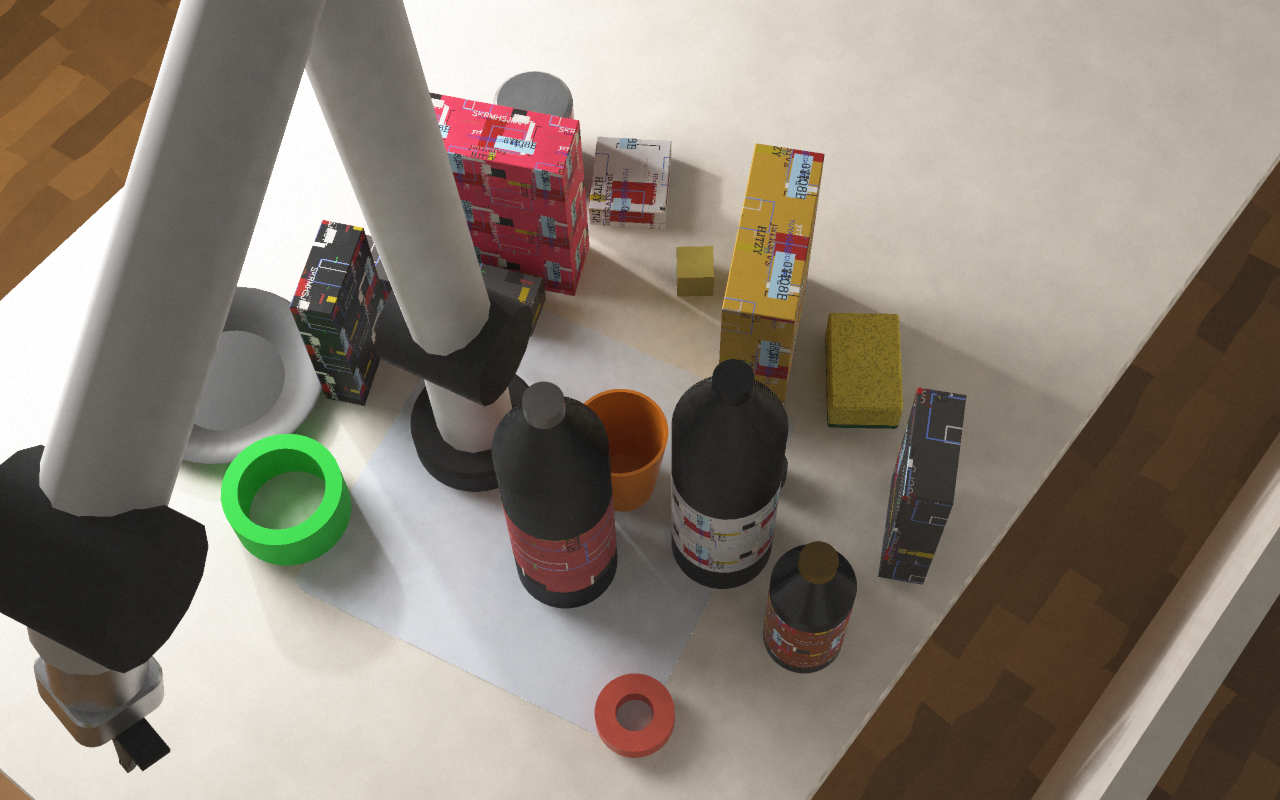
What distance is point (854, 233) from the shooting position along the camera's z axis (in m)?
1.62

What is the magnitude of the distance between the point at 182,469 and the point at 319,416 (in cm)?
13.0

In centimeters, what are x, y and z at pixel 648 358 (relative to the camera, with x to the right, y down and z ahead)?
(0.8, -3.8, 156.6)

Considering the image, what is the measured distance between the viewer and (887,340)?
1526mm

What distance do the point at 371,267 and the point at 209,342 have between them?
61.8cm

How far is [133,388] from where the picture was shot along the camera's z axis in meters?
0.85

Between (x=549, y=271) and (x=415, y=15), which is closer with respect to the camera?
(x=549, y=271)

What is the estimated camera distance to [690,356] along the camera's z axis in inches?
61.69

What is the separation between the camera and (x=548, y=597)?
4.724ft

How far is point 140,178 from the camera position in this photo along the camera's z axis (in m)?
0.85

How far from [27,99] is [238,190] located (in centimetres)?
213.2

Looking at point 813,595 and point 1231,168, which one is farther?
point 1231,168

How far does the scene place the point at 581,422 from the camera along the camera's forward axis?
124.0 centimetres

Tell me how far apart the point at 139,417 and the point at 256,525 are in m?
0.61

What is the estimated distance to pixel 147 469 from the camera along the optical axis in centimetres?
86.2

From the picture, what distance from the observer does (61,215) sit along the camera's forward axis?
268.4 centimetres

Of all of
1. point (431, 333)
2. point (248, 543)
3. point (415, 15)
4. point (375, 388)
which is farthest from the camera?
point (415, 15)

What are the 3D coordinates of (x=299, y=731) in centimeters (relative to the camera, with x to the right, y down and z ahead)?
(-28.4, 27.6, 141.4)

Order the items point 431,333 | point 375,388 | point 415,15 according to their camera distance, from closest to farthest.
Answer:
point 431,333
point 375,388
point 415,15

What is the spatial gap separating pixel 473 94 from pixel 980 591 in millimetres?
1095

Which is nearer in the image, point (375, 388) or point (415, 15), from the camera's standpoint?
point (375, 388)

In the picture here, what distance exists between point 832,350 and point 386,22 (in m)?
0.68

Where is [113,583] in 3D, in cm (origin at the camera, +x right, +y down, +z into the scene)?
(-26.0, 9.1, 83.8)
